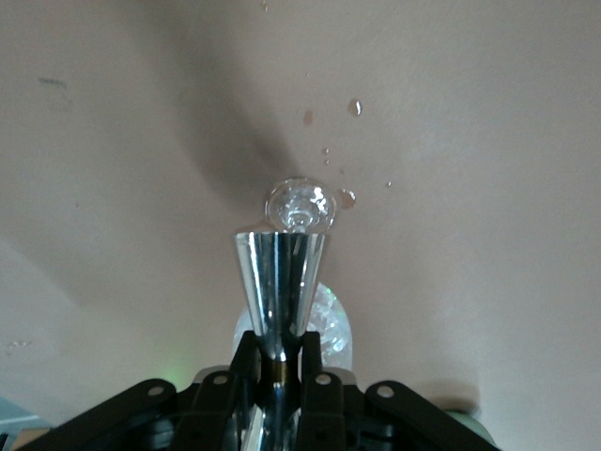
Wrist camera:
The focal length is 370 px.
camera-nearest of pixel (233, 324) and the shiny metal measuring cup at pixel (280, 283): The shiny metal measuring cup at pixel (280, 283)
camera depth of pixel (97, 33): 251 mm
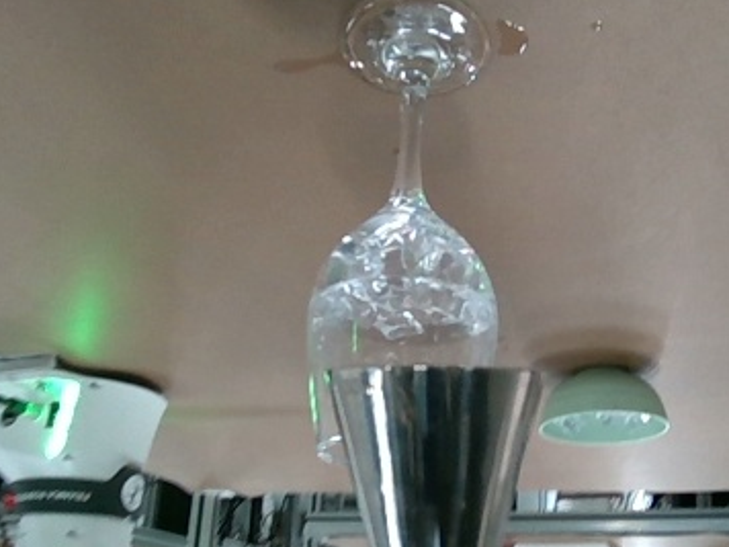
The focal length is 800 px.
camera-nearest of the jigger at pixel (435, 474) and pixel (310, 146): The jigger at pixel (435, 474)
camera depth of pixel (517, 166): 468 mm
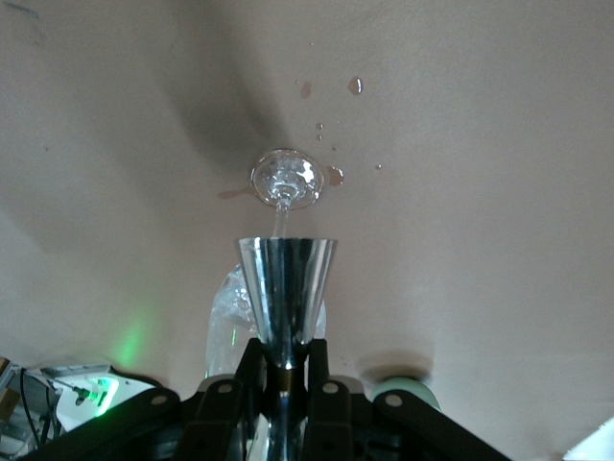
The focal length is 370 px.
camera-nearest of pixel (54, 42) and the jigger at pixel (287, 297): The jigger at pixel (287, 297)
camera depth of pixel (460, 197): 348 mm
